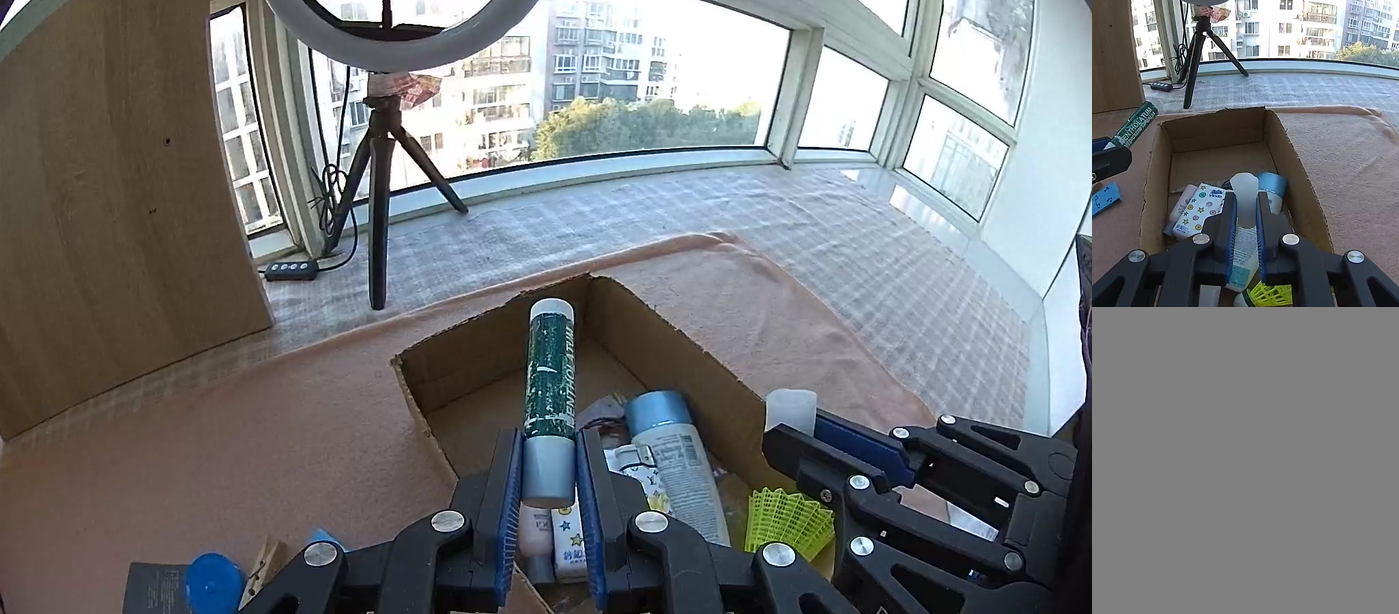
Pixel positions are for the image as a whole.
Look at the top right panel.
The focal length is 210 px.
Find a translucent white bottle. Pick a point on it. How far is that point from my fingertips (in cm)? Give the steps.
Where the fingertips would meet: pixel (1247, 202), depth ≈ 12.9 cm
Translucent white bottle: pixel (1243, 198), depth ≈ 11.4 cm
Forward = object depth - fingertip depth = 11.4 - 12.9 = -1.5 cm
Right of the fingertips ≈ -0.2 cm
Down from the fingertips ≈ -0.7 cm
Straight-line distance = √(forward² + right² + down²) = √((-1.5)² + (-0.2)² + (-0.7)²) = 1.7 cm
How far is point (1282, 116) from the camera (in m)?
0.401
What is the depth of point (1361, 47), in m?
0.537
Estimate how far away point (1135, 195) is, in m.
0.276
